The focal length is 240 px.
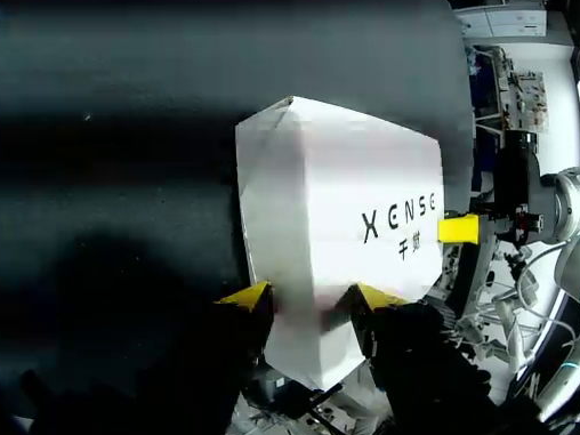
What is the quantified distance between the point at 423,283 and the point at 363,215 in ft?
0.366

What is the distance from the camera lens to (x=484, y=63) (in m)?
2.457

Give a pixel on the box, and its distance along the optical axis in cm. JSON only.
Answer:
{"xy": [335, 215], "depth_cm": 9.9}

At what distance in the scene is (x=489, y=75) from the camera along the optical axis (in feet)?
8.165

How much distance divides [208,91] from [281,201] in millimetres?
66

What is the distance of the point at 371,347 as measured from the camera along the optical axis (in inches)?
2.87

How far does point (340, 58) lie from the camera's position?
149 millimetres

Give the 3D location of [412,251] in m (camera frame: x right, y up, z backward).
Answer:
(0.087, -0.026, -0.155)

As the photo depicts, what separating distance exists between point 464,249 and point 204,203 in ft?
4.348

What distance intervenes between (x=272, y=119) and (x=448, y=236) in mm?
183

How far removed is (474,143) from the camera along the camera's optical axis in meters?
3.118

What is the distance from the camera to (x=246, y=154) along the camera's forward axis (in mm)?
109

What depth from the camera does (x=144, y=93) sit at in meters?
0.083

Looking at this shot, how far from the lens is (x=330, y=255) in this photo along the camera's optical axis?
0.327 ft

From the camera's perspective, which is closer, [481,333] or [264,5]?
[264,5]

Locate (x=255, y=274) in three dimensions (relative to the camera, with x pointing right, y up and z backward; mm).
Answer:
(-18, -30, -122)

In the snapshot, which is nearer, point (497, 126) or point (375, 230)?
point (375, 230)

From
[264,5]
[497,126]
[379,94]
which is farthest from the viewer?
[497,126]
